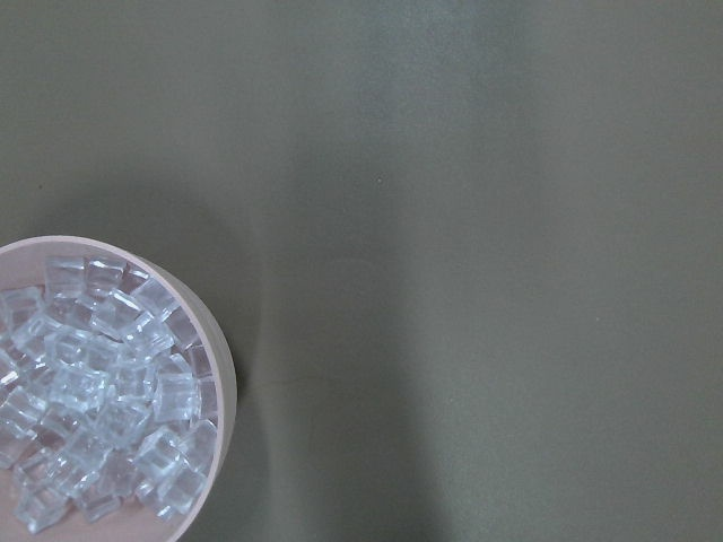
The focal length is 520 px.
From the look of it, the surface at [547, 133] is 35.5 cm from the camera.
The distance from the camera to the surface at [537, 442] comes out to 35.9 cm.
The camera is separated from the surface at [392, 155] by 36.9 cm.
The distance of the surface at [478, 297] from the surface at [453, 23] is about 19.2 cm.
The camera is separated from the surface at [559, 226] by 35.5 cm.
In this image, the depth of the surface at [478, 297] is roughly 36.3 cm.
